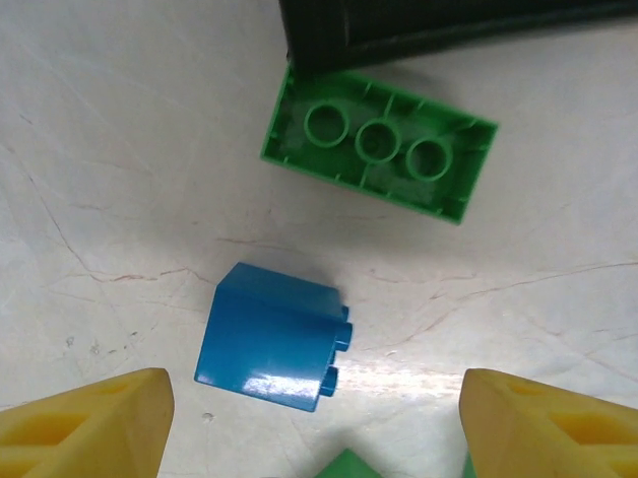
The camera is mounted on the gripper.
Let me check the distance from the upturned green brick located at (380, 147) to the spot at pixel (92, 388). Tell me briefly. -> About 0.10m.
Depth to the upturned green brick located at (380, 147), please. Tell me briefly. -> The depth is 0.12m.
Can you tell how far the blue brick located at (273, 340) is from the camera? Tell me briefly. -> It's about 0.12m away.
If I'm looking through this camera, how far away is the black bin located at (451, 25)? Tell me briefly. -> Estimated at 0.10m.
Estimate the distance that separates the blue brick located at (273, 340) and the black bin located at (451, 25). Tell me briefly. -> Straight line: 0.10m.
